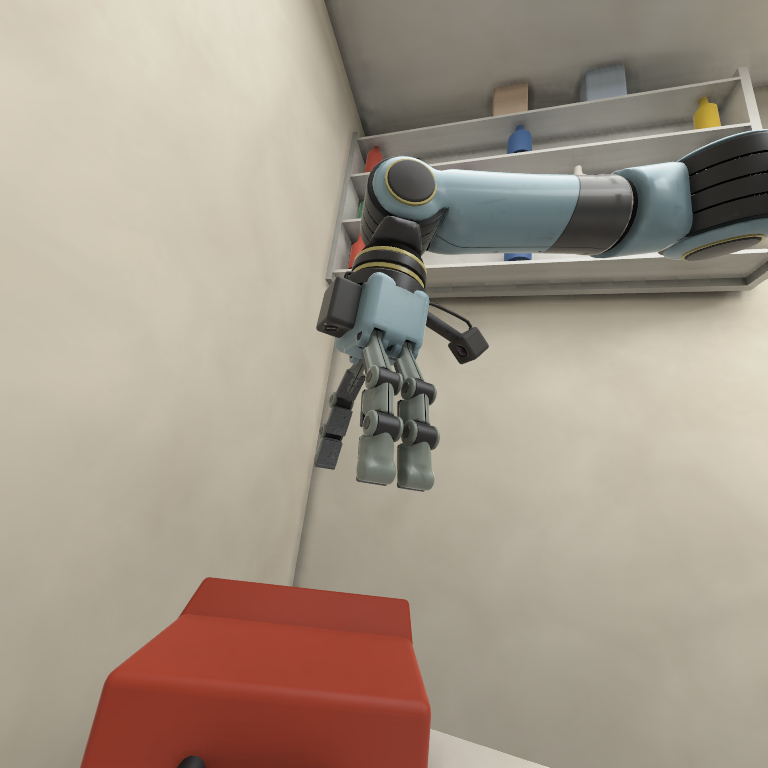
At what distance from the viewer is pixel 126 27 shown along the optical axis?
0.533m

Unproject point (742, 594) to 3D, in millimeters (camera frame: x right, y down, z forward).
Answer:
(924, 542, 850)

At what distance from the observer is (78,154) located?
0.479m

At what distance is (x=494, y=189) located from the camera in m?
0.276

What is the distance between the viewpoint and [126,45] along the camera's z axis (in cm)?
53.4

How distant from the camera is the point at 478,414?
114.0 centimetres

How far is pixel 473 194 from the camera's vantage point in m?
0.272

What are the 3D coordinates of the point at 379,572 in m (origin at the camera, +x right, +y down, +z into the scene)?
(-0.015, 0.614, 1.074)

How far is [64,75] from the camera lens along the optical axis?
458 mm

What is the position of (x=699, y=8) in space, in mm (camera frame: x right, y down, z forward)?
(1014, -1206, 1059)

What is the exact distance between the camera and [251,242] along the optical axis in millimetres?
846

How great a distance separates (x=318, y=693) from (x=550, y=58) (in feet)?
6.103

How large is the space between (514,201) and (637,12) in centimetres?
151.9

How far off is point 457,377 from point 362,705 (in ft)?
3.420

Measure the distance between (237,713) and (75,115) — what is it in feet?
2.425

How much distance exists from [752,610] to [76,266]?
5.292ft

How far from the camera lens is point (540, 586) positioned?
959 mm

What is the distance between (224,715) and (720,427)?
1.321m

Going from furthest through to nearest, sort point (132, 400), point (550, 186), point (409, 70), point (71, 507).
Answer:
point (409, 70) > point (132, 400) > point (71, 507) > point (550, 186)

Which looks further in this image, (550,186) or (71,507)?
(71,507)

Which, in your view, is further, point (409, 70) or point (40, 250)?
point (409, 70)

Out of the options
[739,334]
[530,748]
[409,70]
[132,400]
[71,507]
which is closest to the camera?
[71,507]

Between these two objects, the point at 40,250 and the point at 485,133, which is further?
the point at 485,133
